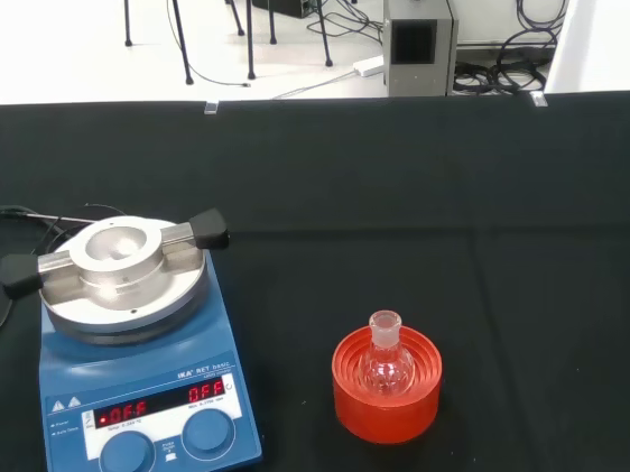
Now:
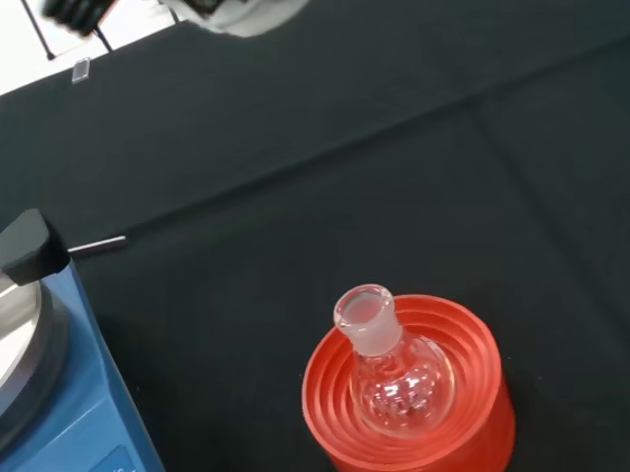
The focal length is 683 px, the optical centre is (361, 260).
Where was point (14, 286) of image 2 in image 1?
[193, 248]
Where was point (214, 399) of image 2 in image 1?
[269, 349]
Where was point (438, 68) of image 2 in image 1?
[456, 201]
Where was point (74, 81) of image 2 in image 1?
[205, 112]
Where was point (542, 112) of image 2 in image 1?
[508, 252]
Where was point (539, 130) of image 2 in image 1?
[503, 262]
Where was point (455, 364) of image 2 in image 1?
[417, 370]
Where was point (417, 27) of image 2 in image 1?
[451, 168]
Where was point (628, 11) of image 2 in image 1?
[581, 209]
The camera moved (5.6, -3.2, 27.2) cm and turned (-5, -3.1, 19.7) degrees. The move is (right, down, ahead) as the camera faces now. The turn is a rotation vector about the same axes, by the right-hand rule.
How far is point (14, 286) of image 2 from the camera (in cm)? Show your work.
Same point in image 1: (193, 248)
Lens distortion: small
Without the rotation = (193, 248) rotated by (5, 3.1, -19.7) degrees = (226, 240)
Shift in x = 226 - 14 = 212 px
Pixels from centre = 226 - 361 = -135 px
Depth = (focal length * move right - pixels from centre * move ahead) / shift = (683 * 5.6 - (-135) * 27.2) / 212 = (3824.8 - (-3672)) / 212 = 7496.8 / 212 = 35.4 cm
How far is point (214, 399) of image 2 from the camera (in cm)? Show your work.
Same point in image 1: (269, 349)
Lens distortion: small
Without the rotation = (269, 349) rotated by (5, 3.1, -19.7) degrees = (331, 309)
Shift in x = 331 - 214 = 117 px
Pixels from centre = 331 - 361 = -30 px
Depth = (focal length * move right - pixels from centre * move ahead) / shift = (683 * 5.6 - (-30) * 27.2) / 117 = (3824.8 - (-816)) / 117 = 4640.8 / 117 = 39.7 cm
